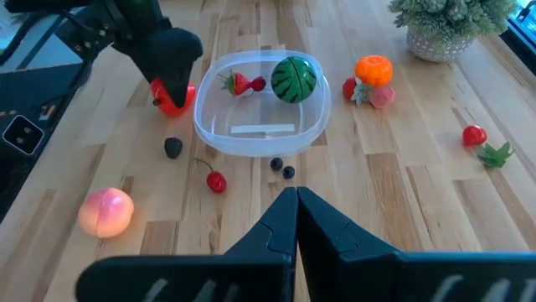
[request] To shift a digital zoom from framing the green watermelon ball to framing the cherry tomato seen at (474, 133), which horizontal direction must the view pan in the image, right or left?
[reply] right
[request] A box must be placed so both the green watermelon ball and the cherry tomato seen at (474, 133) are to its left in the image. Which one should it sit just beside, the green watermelon ball or the cherry tomato seen at (474, 133)?
[reply] the cherry tomato
[request] From the camera's angle, does the blackberry head right if it's pushed at the tupperware?
[reply] yes
[request] If the goal is to get the blackberry farther from the photo's vertical midline, should I tap its right or left side?
[reply] right
[request] Sorting by position in the frame with the highest in the image listed first, which of the strawberry seen at (239, 82) or the blackberry comes first?
[reply] the strawberry
